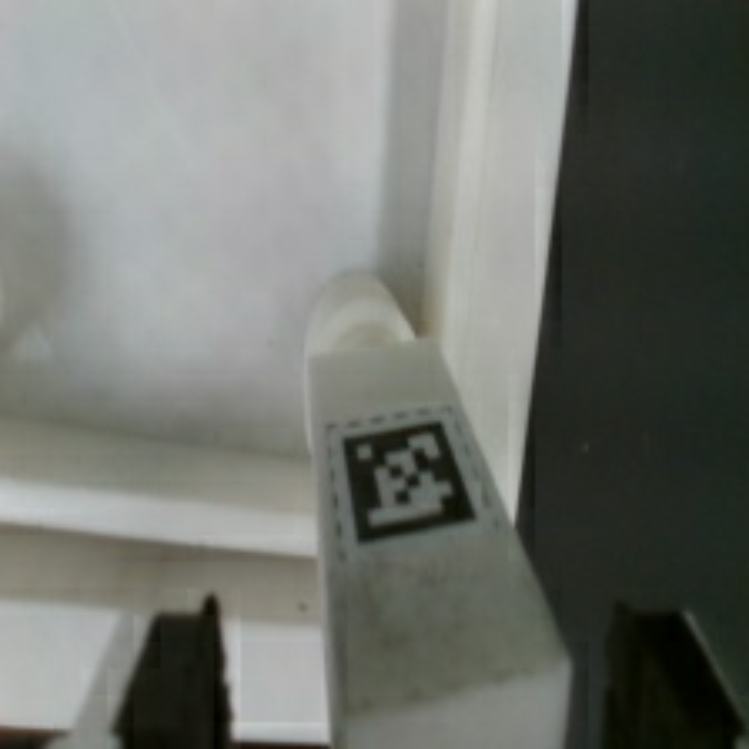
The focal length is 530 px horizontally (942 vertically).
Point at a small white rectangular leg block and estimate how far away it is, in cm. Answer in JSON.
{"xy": [439, 630], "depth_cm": 7.4}
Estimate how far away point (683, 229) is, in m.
0.18
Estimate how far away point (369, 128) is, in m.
0.15
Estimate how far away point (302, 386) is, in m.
0.16
